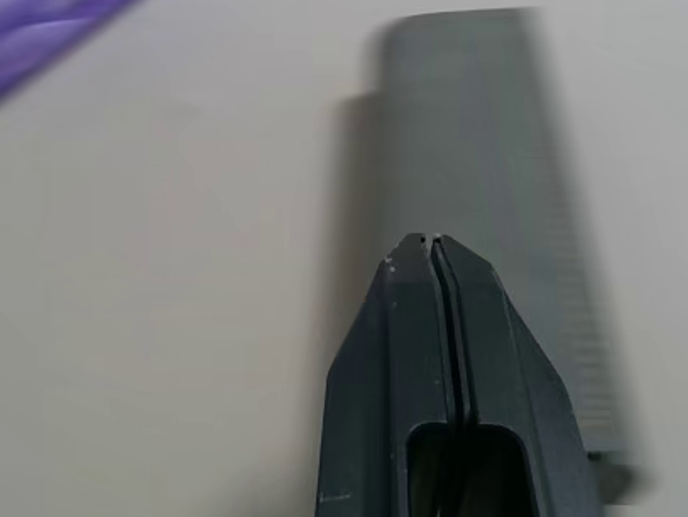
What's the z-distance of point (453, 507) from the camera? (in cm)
It's roughly 8.8 centimetres from the lens.

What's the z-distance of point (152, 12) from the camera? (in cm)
It's roughly 30.0 centimetres from the lens.

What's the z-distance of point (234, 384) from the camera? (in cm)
It's roughly 18.0 centimetres from the lens.

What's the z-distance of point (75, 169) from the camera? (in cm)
It's roughly 23.8 centimetres from the lens.

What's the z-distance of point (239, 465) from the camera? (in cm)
It's roughly 16.6 centimetres from the lens.

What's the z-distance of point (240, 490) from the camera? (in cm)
It's roughly 16.2 centimetres from the lens.

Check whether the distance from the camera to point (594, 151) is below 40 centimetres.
Yes

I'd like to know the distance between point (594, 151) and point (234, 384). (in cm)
Close to 14.4 centimetres.

